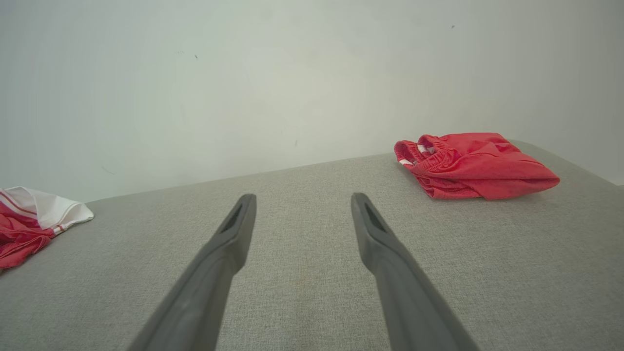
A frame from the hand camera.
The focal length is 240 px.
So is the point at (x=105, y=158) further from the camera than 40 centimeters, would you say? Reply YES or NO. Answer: YES
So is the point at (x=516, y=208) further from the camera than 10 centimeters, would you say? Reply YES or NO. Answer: YES
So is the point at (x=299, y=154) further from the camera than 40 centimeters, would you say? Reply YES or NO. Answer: YES
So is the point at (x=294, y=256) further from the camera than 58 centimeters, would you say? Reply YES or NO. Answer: NO
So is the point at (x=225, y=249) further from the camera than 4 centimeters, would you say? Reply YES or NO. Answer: YES
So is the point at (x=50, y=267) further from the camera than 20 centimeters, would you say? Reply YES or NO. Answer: YES
